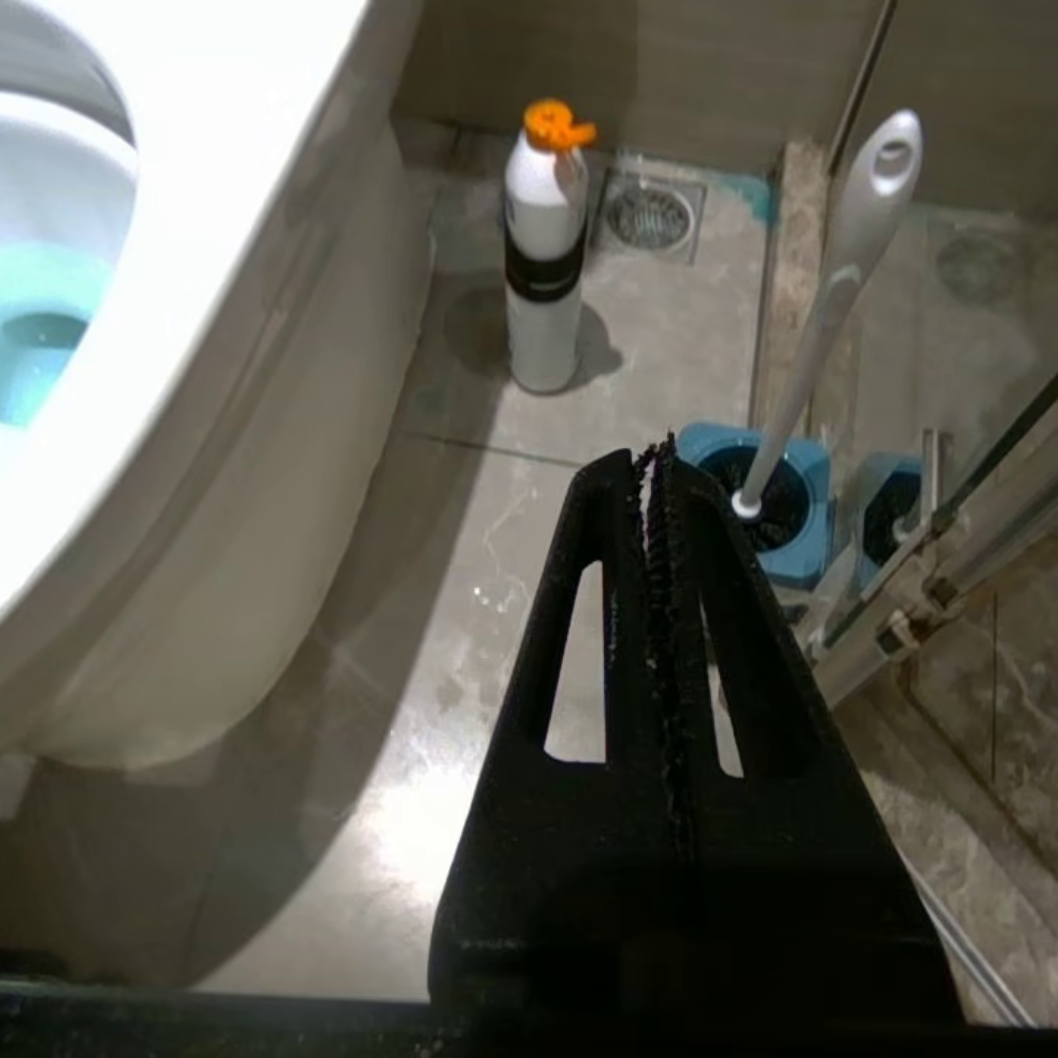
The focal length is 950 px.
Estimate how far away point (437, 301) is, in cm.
87.5
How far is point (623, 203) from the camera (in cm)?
93.3
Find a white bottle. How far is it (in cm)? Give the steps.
Pixel: (547, 171)
Opposite edges: (504, 242), (583, 248)
Span in the image = √((583 - 504)² + (248 - 242)²) = 79 px
Actual span ≈ 5.7 cm
Depth = focal length · actual span / span in the image = 950 · 5.7 / 79 = 68.5 cm
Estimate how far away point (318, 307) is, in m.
0.644
